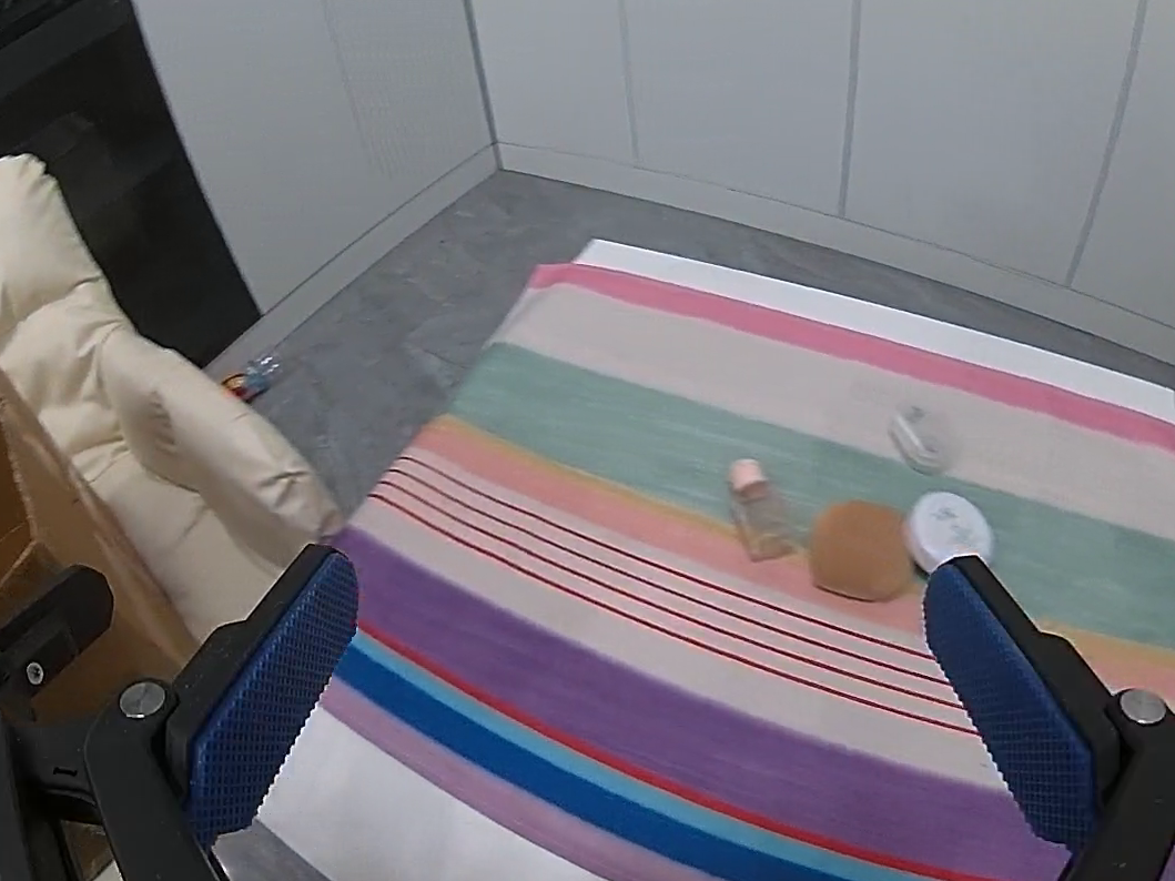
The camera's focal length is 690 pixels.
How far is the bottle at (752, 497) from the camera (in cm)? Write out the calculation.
True size: about 6.6 cm
Edges: (736, 460), (778, 558)
Apparent size = sqrt((778 - 736)^2 + (558 - 460)^2) = 107 px
Depth = focal length * true size / apparent size = 690 * 6.6 / 107 = 42.6 cm
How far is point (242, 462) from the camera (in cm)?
40.3
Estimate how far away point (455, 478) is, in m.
0.451
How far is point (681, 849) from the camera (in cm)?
27.3
